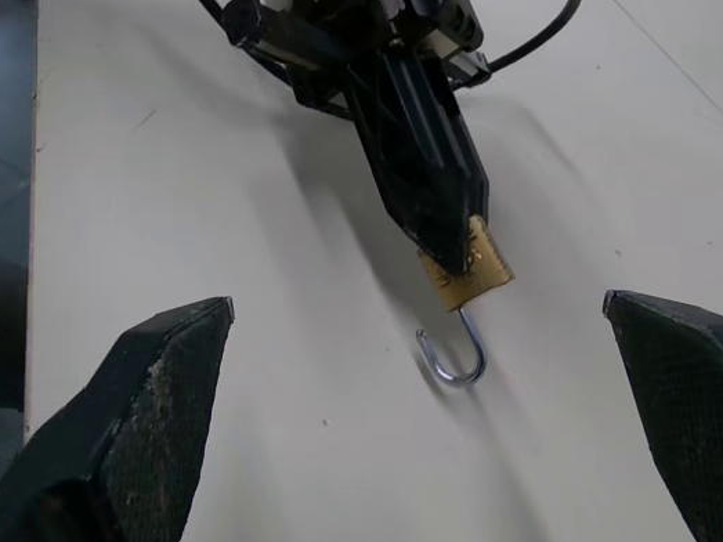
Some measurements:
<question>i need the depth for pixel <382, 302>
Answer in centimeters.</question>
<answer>19.9 centimeters</answer>
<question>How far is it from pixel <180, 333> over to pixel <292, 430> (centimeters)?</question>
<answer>9.3 centimeters</answer>
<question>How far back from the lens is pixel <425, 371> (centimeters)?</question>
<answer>18.7 centimeters</answer>
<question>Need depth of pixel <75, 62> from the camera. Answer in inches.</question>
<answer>9.3 inches</answer>
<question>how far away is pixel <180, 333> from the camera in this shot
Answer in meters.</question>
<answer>0.082 meters</answer>
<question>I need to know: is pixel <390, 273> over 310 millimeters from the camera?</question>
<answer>No</answer>
